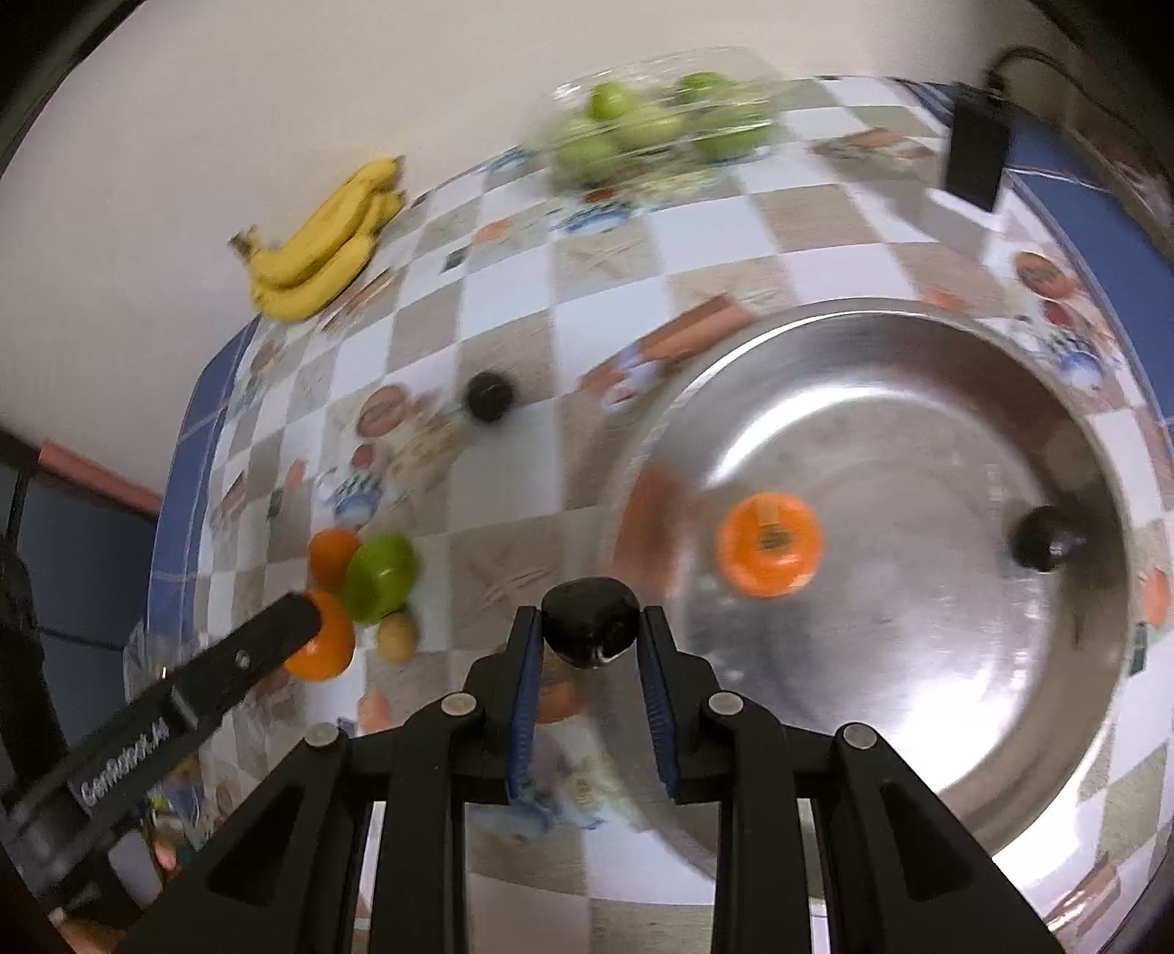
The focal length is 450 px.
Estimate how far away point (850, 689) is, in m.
0.14
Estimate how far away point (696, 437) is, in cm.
17.0
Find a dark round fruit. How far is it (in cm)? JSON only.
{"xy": [589, 622], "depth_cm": 11.3}
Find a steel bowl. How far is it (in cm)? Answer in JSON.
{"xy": [954, 661], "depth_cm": 12.3}
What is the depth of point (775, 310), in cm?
19.2
